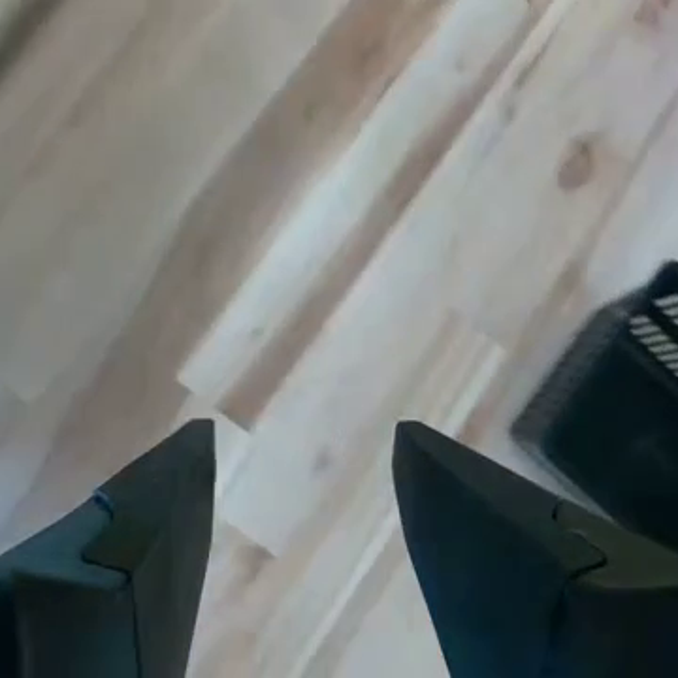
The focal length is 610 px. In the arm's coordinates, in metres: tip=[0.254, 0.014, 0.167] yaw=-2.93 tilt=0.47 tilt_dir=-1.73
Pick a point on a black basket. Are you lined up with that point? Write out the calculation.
Black basket: pixel (673, 417)
Spot straight below the gripper: (214, 420)
Gap right in the picture ~ 0.251 m
Gap up in the picture ~ -0.001 m
Picture right, in the arm's axes = (cos(yaw), sin(yaw)) = (cos(-2.93), sin(-2.93)) = (-0.978, -0.210)
Picture up, in the arm's axes = (-sin(yaw), cos(yaw)) = (0.210, -0.978)
Move = gap right * picture right + gap up * picture up = 0.251 * (-0.978, -0.210) + (-0.001) * (0.210, -0.978) = (-0.246, -0.052) m
New position = tip + move = (0.254, 0.014) + (-0.246, -0.052) = (0.008, -0.038) m
Distance to move = sqrt((-0.246)**2 + (-0.052)**2) = 0.251 m
Lined up (within 0.02 m)? 0.251 >= 0.02, so no
